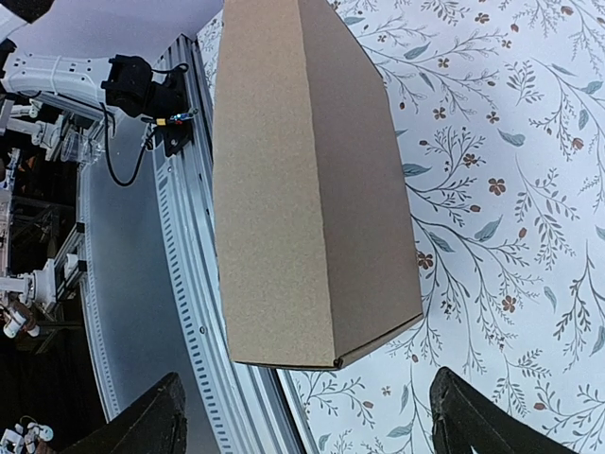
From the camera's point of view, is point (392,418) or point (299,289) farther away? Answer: point (392,418)
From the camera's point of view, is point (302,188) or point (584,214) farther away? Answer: point (584,214)
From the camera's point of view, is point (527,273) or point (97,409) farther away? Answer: point (97,409)
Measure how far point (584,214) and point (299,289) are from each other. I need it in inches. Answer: 10.1
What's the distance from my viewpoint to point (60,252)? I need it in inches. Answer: 31.8
